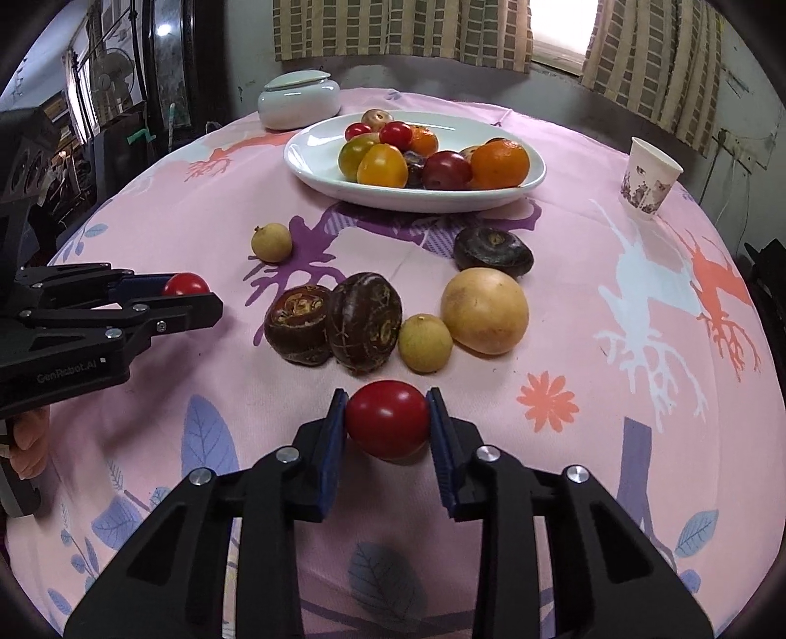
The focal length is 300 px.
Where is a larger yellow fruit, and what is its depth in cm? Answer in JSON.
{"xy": [484, 304], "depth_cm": 13.3}
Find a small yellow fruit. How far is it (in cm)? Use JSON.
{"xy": [271, 243], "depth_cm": 17.7}
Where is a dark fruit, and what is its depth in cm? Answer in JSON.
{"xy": [295, 334], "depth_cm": 13.1}
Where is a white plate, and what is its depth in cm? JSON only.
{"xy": [312, 152], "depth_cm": 27.9}
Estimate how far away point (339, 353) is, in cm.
12.3
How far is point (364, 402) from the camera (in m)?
0.105
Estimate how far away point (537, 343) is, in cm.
15.1
